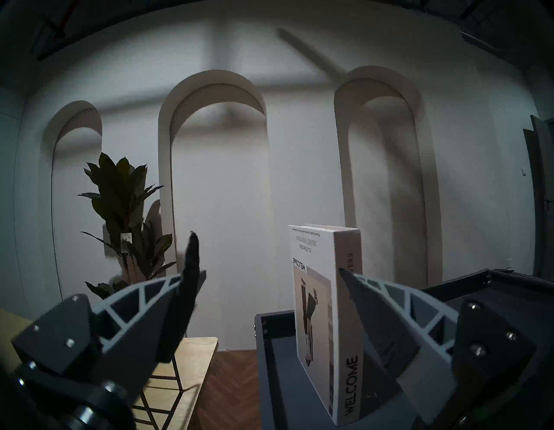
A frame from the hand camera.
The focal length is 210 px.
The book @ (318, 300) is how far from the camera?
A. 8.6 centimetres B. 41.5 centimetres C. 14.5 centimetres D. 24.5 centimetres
D.
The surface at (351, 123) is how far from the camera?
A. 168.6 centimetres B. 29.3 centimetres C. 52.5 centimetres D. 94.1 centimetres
A.
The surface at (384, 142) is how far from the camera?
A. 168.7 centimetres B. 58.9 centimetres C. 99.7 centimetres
A.
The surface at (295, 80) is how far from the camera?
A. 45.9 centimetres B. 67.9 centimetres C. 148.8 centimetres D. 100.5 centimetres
C.
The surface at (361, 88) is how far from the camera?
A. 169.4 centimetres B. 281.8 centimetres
A.
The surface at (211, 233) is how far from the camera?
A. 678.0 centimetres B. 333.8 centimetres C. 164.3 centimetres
C.
